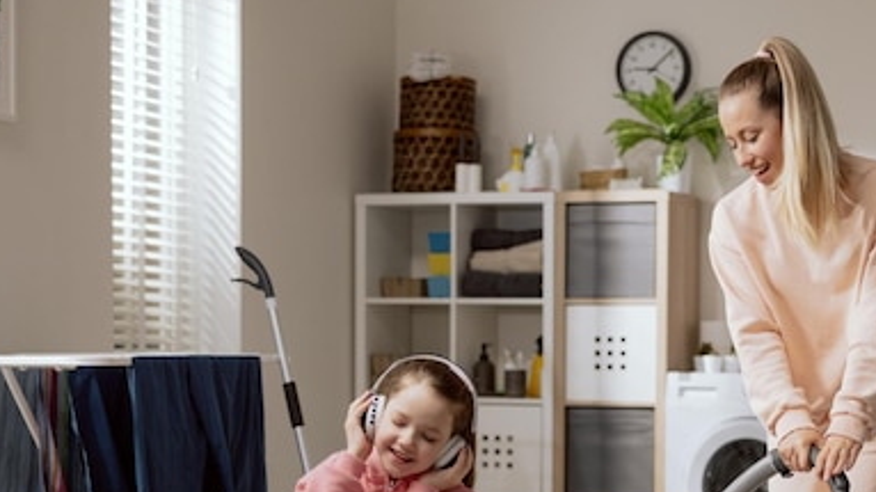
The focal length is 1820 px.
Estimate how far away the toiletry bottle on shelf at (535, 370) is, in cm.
628.1
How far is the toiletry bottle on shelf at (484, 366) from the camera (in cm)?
637.5
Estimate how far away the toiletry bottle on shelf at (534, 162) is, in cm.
625.8
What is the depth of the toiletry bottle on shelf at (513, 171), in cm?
629.1
